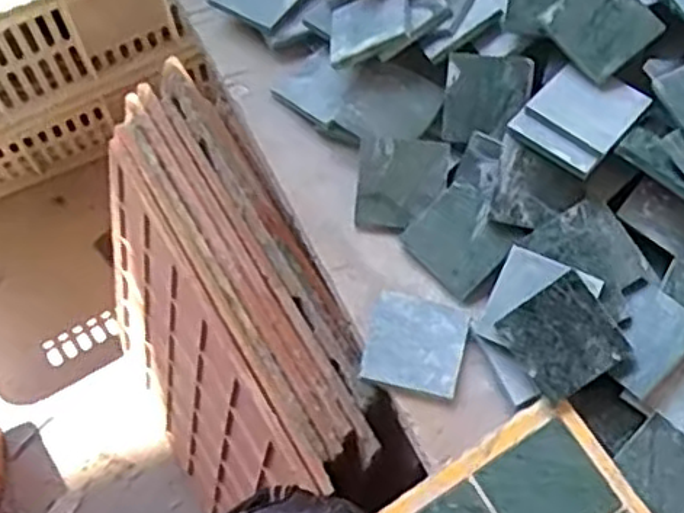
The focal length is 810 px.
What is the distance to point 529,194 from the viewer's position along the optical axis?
415mm

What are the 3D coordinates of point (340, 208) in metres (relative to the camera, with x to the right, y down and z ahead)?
(0.000, -0.027, 0.453)

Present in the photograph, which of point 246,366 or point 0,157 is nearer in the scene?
point 246,366

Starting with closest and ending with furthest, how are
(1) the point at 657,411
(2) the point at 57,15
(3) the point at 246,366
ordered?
(1) the point at 657,411
(3) the point at 246,366
(2) the point at 57,15

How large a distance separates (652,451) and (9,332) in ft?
2.36

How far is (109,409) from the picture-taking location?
2.885 feet

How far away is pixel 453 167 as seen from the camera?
44.4cm

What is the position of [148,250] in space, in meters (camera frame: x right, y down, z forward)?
(-0.150, -0.005, 0.665)

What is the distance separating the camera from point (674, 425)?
370mm

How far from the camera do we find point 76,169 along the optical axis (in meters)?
0.96

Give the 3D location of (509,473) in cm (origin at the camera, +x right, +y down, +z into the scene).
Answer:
(7.9, 10.2, 37.7)

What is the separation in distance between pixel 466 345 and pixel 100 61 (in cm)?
58.7

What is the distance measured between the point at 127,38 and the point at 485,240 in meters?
0.55

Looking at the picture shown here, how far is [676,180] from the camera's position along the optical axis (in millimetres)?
380

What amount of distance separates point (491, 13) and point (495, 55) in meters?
0.03

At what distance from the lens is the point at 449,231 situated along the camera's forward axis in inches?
16.98

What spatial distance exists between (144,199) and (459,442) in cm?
34.3

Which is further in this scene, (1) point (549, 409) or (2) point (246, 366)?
(2) point (246, 366)

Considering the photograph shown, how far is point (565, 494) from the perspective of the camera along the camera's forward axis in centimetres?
36.6

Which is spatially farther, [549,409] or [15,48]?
[15,48]

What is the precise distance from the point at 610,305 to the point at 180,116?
380 mm

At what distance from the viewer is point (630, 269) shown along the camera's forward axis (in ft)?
1.29

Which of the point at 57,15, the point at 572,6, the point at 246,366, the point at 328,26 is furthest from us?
the point at 57,15
